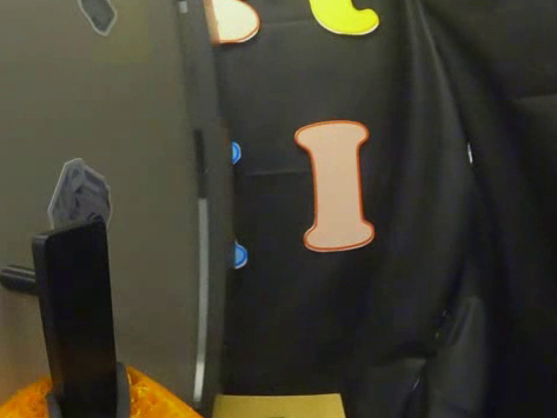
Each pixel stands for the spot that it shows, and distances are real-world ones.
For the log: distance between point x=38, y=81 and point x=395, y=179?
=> About 63.9 centimeters.
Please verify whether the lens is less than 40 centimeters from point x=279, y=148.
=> No.
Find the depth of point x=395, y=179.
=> About 67.2 centimeters.
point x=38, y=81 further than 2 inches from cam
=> Yes.
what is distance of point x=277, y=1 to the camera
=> About 63.4 centimeters.
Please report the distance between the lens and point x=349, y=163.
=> About 66.7 centimeters.
